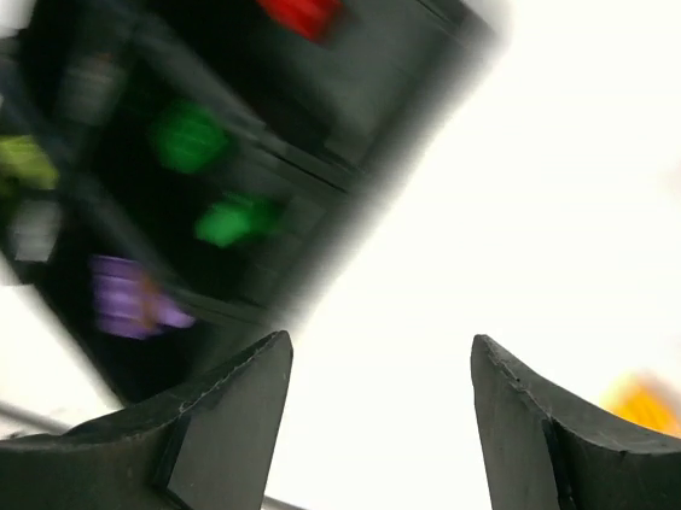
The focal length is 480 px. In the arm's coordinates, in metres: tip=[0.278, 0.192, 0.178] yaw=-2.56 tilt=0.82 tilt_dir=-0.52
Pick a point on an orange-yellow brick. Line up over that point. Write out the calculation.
Orange-yellow brick: pixel (647, 404)
Spot straight below the gripper: (508, 277)
Error right in the picture ≈ 0.083 m
Error up in the picture ≈ -0.070 m
Picture right, in the arm's axes = (cos(yaw), sin(yaw)) = (cos(-2.56), sin(-2.56)) = (-0.836, -0.549)
Picture up, in the arm's axes = (-sin(yaw), cos(yaw)) = (0.549, -0.836)
Move = error right × picture right + error up × picture up = 0.083 × (-0.836, -0.549) + (-0.070) × (0.549, -0.836) = (-0.108, 0.013) m
Target = tip + move = (0.278, 0.192) + (-0.108, 0.013) = (0.170, 0.205) m
Distance to move = √((-0.108)² + 0.013²) = 0.109 m
Lined up to begin with (within 0.02 m)? 0.109 ≥ 0.02, so no
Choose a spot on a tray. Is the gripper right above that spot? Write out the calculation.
Tray: pixel (284, 175)
Spot straight below the gripper: (508, 277)
Error right in the picture ≈ -0.113 m
Error up in the picture ≈ 0.061 m
Picture right, in the arm's axes = (cos(yaw), sin(yaw)) = (cos(-2.56), sin(-2.56)) = (-0.836, -0.549)
Picture up, in the arm's axes = (-sin(yaw), cos(yaw)) = (0.549, -0.836)
Move = error right × picture right + error up × picture up = -0.113 × (-0.836, -0.549) + 0.061 × (0.549, -0.836) = (0.128, 0.011) m
Target = tip + move = (0.278, 0.192) + (0.128, 0.011) = (0.406, 0.203) m
Distance to move = √(0.128² + 0.011²) = 0.128 m
Lined up (within 0.02 m)? 0.128 ≥ 0.02, so no
